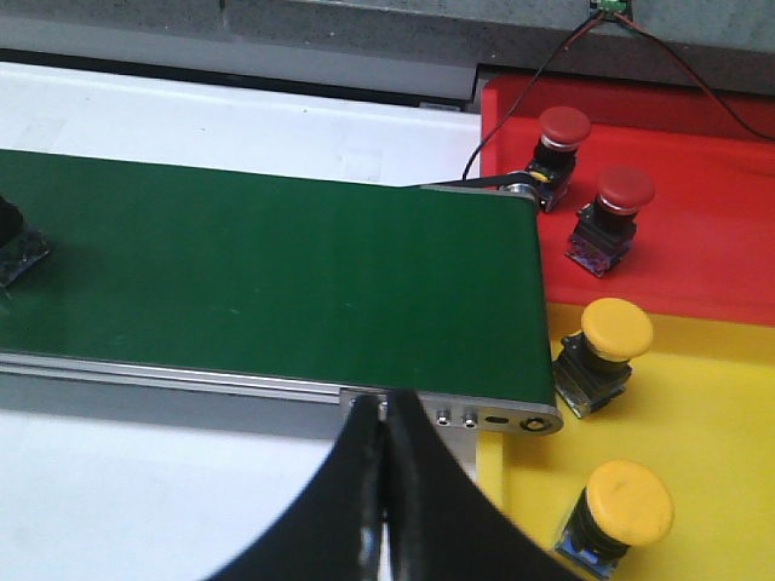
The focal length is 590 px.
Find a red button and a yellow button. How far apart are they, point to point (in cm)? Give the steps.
Red button: pixel (625, 188), depth ≈ 38.7 cm
Yellow button: pixel (627, 499), depth ≈ 26.5 cm
Offset in the image plane ≈ 16.3 cm
Depth offset = 38.7 - 26.5 = 12.2 cm
Straight-line distance = sqrt(offset in the image plane^2 + depth offset^2) = sqrt(16.3^2 + 12.2^2) = 20.4 cm
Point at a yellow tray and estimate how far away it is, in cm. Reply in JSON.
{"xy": [693, 418], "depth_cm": 37.0}
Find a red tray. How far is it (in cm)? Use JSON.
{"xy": [700, 259], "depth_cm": 45.2}
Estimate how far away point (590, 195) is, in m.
0.494
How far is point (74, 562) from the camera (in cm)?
31.1
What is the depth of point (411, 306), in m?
0.334
